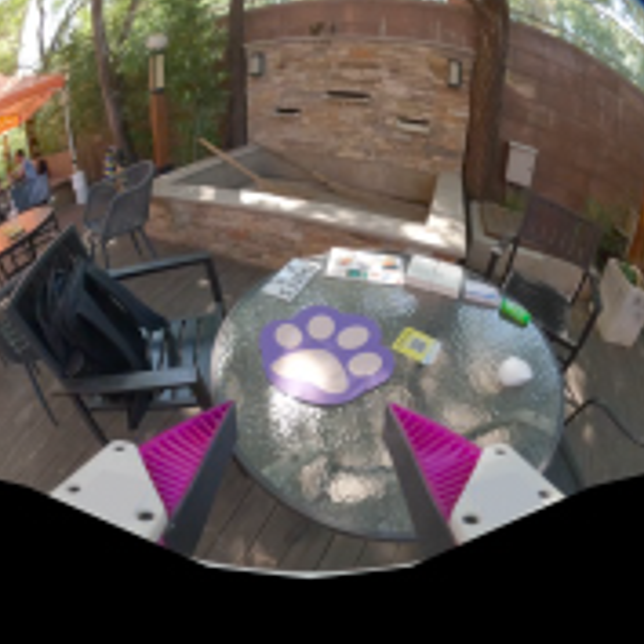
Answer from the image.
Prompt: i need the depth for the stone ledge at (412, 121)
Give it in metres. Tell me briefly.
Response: The camera is 2.67 m from the stone ledge at (412, 121).

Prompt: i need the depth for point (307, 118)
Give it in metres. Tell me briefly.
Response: The camera is 3.04 m from point (307, 118).

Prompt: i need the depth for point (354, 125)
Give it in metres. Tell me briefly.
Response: The camera is 2.93 m from point (354, 125).

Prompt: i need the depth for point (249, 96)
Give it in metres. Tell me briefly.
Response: The camera is 3.05 m from point (249, 96).

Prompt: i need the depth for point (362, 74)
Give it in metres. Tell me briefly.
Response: The camera is 2.51 m from point (362, 74).

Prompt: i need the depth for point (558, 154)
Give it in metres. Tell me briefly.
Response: The camera is 2.32 m from point (558, 154).

